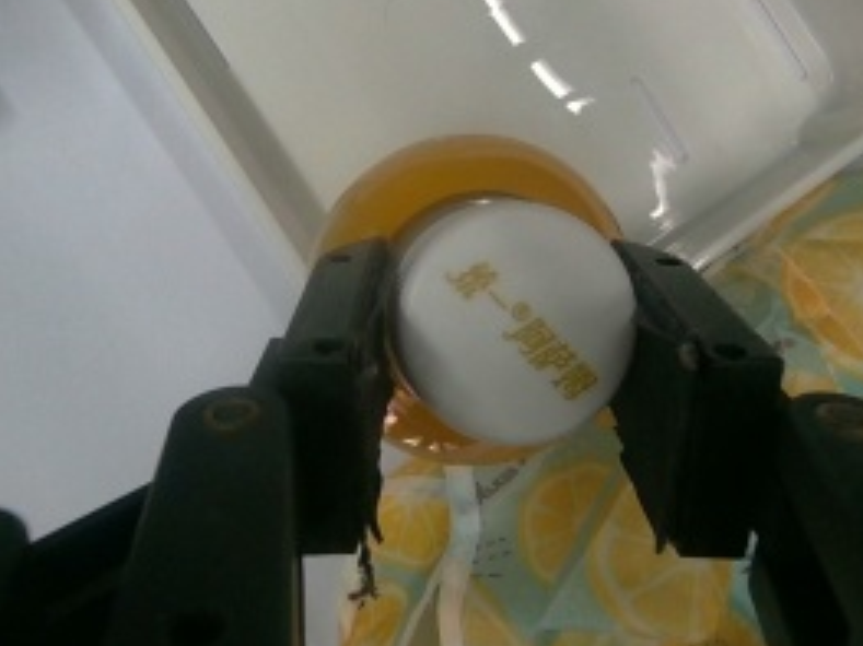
<question>gripper aperture needed for the white cap at [516, 319]? No need to be exact.</question>
<answer>3 centimeters</answer>
<question>camera to the white cap at [516, 319] distance pls
No need to be exact.</question>
<answer>9 centimeters</answer>
